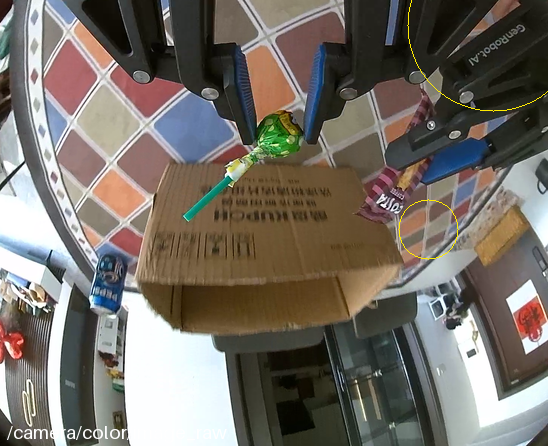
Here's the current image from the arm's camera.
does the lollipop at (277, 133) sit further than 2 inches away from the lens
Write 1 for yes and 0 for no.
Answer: 1
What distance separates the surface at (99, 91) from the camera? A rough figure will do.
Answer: Estimated at 6 inches.
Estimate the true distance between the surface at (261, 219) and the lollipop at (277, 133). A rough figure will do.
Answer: It's about 4 inches.
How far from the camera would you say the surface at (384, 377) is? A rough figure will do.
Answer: The depth is 54 inches.
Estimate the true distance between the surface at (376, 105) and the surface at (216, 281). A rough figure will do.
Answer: Straight line: 10 inches.
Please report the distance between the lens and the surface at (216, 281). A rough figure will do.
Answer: 6 inches.
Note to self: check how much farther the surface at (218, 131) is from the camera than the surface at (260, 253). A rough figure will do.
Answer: My estimate is 2 inches.
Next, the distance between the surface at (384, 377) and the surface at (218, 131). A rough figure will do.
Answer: 77 inches
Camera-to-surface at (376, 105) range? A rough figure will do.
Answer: 9 inches from the camera.
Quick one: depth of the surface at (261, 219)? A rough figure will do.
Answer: Close to 8 inches.
